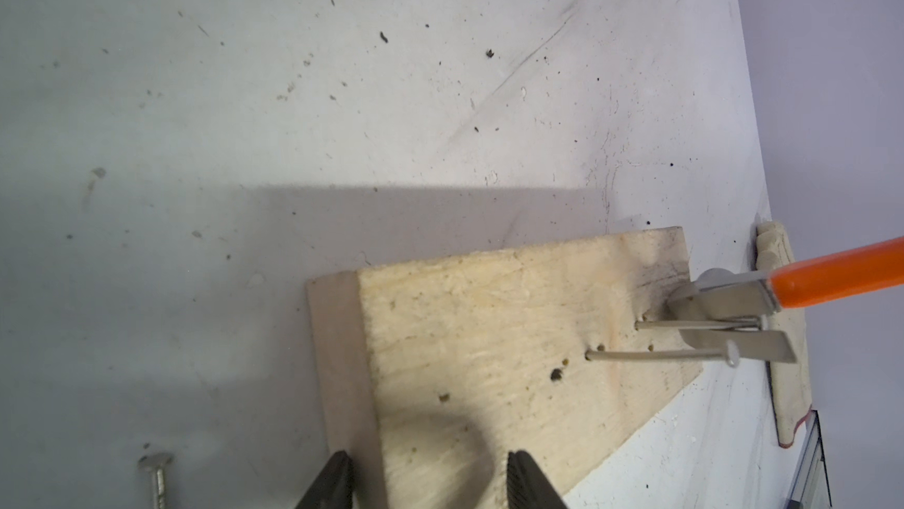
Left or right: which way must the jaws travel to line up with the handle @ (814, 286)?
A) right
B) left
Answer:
A
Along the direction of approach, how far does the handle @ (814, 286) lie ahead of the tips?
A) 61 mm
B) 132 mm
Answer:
A
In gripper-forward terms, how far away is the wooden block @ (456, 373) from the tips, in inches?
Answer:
0.5 in
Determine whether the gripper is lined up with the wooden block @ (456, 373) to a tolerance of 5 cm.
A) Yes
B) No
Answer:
A
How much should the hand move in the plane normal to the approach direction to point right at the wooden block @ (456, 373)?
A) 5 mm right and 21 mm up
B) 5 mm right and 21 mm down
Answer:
A
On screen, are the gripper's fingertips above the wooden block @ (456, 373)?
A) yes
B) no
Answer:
B
